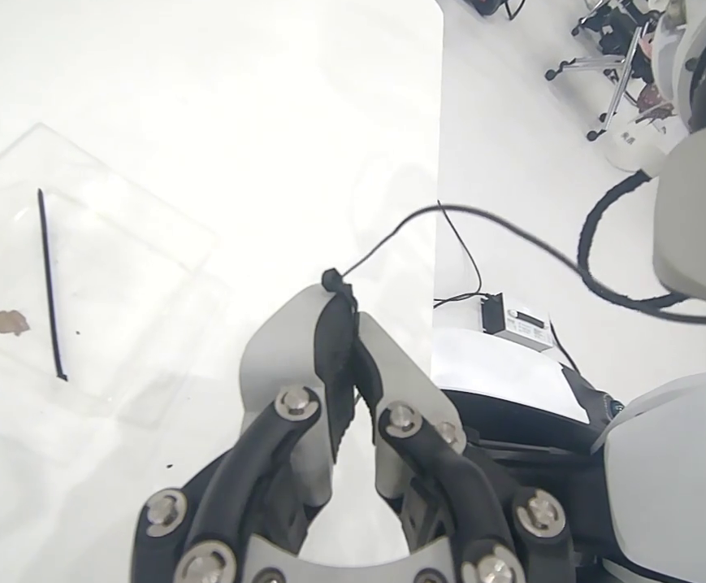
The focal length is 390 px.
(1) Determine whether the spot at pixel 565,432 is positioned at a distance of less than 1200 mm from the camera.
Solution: yes
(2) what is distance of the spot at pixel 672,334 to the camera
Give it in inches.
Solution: 77.5 in.
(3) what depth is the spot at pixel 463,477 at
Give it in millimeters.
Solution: The camera is 74 mm from the spot at pixel 463,477.
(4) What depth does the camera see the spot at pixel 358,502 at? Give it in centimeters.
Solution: The depth is 22.4 cm.
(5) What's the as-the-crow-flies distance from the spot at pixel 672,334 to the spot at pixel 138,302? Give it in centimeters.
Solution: Just about 252.2 cm.
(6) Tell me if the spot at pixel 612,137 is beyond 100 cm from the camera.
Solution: yes
